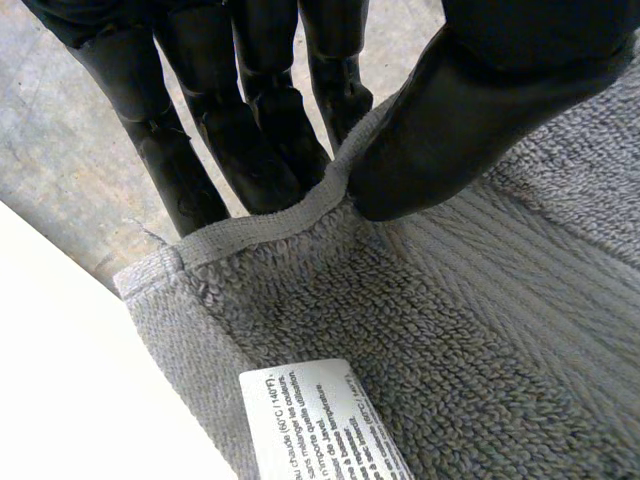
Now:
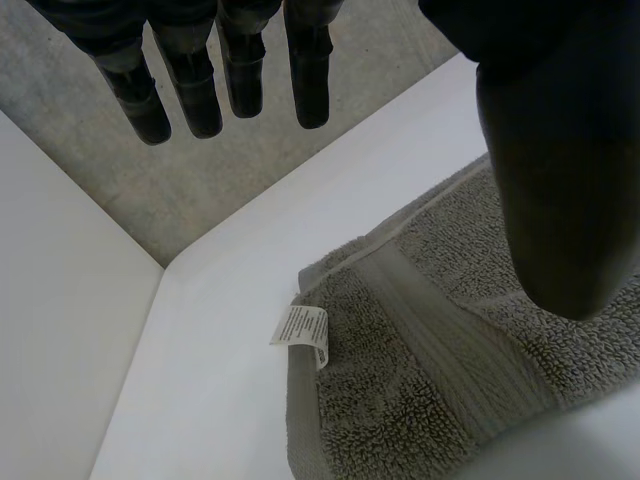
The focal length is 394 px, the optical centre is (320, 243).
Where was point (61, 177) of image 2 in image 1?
[39, 243]
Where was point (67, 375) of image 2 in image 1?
out of view
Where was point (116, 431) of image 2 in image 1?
out of view
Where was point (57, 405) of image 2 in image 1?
out of view
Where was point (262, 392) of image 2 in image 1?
out of view
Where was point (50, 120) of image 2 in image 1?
[25, 177]
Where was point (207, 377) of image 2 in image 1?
out of view
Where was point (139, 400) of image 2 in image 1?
out of view
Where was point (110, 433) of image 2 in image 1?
out of view
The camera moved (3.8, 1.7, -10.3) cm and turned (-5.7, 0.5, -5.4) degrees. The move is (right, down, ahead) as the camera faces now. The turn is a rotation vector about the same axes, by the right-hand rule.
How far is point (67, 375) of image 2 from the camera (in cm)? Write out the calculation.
In image 1: out of view, so can't triangulate
Depth ≈ 37.3 cm
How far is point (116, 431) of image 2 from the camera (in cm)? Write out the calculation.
In image 1: out of view, so can't triangulate
Depth ≈ 35.6 cm
